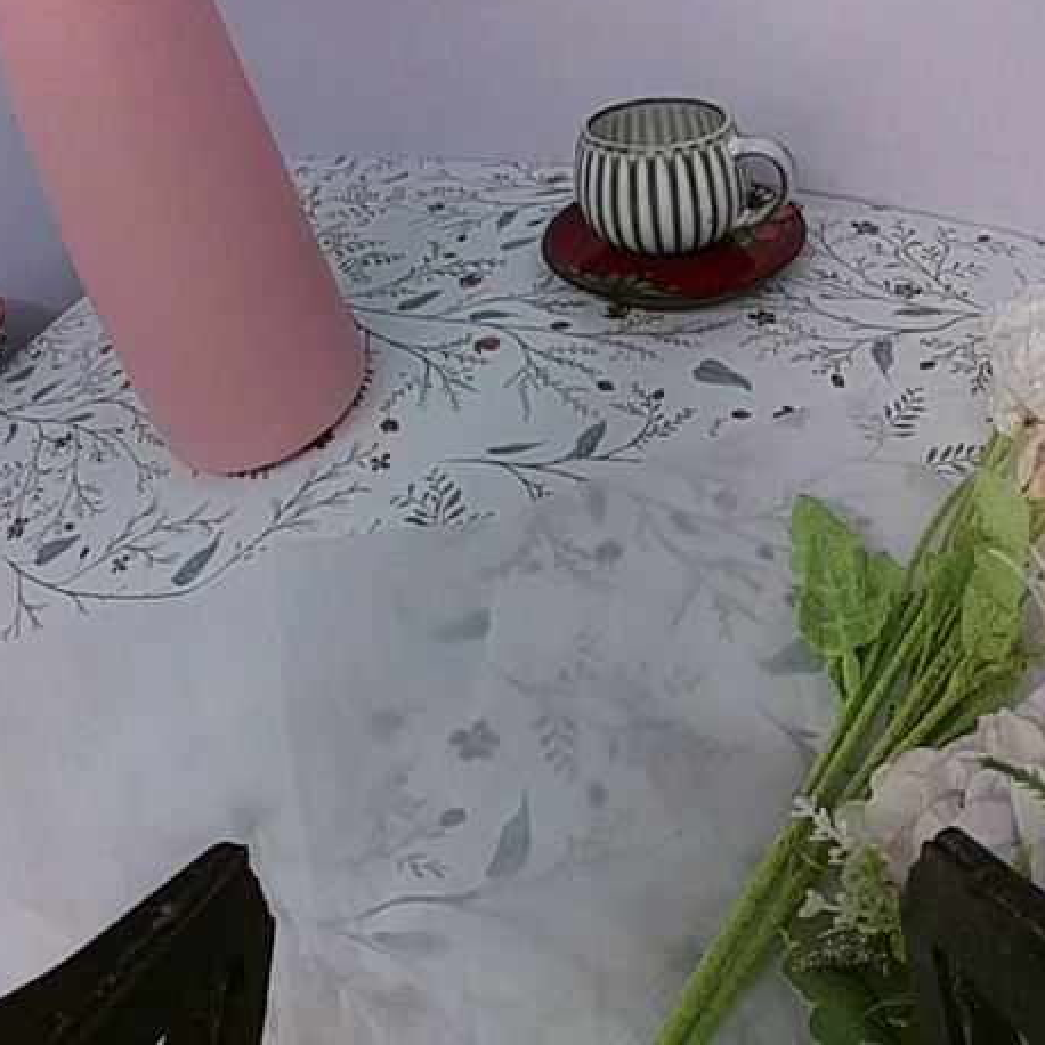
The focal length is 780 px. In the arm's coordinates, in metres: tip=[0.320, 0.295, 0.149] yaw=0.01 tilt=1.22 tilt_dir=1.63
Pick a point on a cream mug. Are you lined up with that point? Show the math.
Cream mug: pixel (660, 176)
Going straight down, the gripper lands at: (655, 1003)
Error right in the image ≈ 0.039 m
Error up in the image ≈ 0.364 m
Image right, in the arm's axes = (cos(yaw), sin(yaw)) = (cos(0.01), sin(0.01)) = (1.000, 0.010)
Image up, in the arm's axes = (-sin(yaw), cos(yaw)) = (-0.010, 1.000)
Move = error right × image right + error up × image up = 0.039 × (1.000, 0.010) + 0.364 × (-0.010, 1.000) = (0.035, 0.364) m
New position = tip + move = (0.320, 0.295) + (0.035, 0.364) = (0.355, 0.659) m
Length of the move = √(0.035² + 0.364²) = 0.366 m
Lined up (within 0.02 m)? 0.366 ≥ 0.02, so no
